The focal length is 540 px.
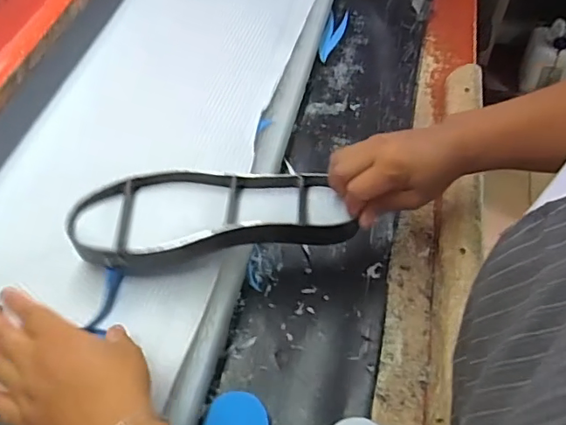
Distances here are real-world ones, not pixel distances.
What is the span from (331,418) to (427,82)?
453 millimetres

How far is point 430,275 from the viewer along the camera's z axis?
21.10 inches

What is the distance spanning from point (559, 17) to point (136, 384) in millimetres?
2205

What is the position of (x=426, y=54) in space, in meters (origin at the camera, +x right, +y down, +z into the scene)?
(0.198, -0.217, 0.747)

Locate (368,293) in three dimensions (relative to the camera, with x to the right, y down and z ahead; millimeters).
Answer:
(83, 79, 530)

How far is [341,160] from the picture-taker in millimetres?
496

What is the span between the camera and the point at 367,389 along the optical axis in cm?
46.8

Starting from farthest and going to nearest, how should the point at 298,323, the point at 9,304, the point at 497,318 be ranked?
the point at 298,323, the point at 9,304, the point at 497,318

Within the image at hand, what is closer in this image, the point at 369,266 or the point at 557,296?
the point at 557,296

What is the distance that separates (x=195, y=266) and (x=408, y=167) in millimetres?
214

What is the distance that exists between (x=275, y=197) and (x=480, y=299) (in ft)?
0.83

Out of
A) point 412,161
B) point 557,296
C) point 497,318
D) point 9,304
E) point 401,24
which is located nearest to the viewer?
point 557,296

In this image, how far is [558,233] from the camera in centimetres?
28.5

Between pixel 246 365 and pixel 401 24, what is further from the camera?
pixel 401 24

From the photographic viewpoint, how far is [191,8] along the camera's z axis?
0.86 meters

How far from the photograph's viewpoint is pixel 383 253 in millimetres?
564

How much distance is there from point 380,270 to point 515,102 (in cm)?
19.9

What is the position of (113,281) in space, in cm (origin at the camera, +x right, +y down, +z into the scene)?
(-15.9, 6.4, 50.7)

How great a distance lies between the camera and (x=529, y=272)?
29.4 cm

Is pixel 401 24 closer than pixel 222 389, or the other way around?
pixel 222 389

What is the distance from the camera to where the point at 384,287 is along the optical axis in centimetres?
53.3

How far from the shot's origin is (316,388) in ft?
1.58

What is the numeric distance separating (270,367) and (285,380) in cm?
1.9
